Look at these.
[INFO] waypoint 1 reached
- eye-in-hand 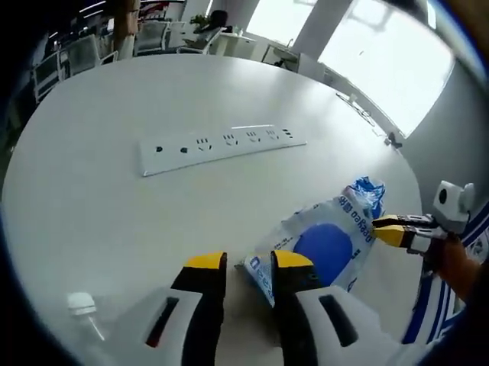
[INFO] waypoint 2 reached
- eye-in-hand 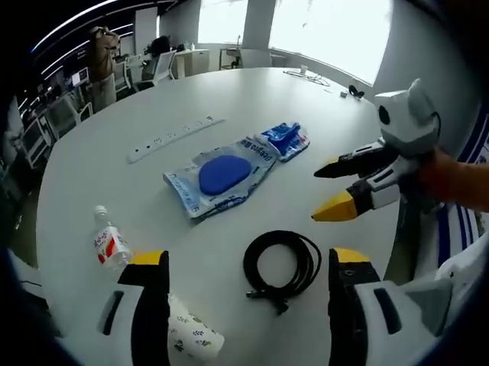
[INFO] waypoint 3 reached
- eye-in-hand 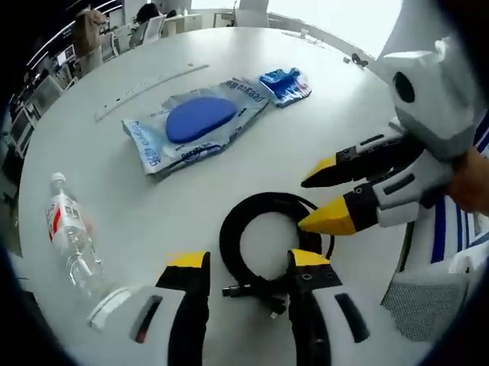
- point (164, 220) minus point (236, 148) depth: -5.4cm
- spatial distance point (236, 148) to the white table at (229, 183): 5.1cm
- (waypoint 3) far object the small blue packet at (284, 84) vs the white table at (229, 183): the small blue packet
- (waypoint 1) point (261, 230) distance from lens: 16.8cm
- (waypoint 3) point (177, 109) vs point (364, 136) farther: point (364, 136)
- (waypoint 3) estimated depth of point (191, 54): 35.1cm
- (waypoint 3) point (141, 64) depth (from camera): 30.9cm
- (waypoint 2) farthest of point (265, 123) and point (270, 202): point (265, 123)
